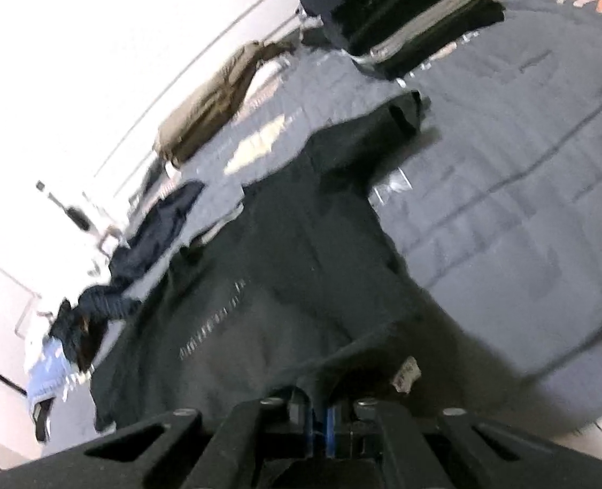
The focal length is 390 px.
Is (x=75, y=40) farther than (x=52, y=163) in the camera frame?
No

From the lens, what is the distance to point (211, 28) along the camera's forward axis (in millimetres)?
1681

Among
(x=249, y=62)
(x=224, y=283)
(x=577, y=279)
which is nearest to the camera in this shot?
(x=577, y=279)

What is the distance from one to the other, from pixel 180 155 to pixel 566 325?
165.8 centimetres

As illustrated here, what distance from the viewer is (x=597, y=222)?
0.23 m

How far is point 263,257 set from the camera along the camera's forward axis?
542 millimetres

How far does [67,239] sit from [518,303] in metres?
2.60

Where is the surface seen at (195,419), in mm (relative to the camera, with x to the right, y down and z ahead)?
(-25, 40, 84)

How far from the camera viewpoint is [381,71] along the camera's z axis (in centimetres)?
65.9

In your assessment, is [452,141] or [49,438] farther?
[49,438]

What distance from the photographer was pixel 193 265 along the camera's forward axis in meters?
0.74

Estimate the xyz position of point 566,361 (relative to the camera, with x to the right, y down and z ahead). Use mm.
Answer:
(170, 70, 206)

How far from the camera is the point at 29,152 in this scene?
1925 millimetres

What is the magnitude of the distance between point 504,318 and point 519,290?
0.02 m

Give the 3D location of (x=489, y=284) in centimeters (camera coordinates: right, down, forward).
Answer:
(14.0, 2.7, 27.3)

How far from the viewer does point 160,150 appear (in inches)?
64.44

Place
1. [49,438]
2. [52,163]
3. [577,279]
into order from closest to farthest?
1. [577,279]
2. [49,438]
3. [52,163]

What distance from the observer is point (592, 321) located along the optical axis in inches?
7.90

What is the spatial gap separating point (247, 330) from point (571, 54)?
0.53 meters

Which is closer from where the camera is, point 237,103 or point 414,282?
point 414,282

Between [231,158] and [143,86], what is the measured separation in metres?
1.04

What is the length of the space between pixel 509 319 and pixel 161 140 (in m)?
1.66

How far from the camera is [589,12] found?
388mm
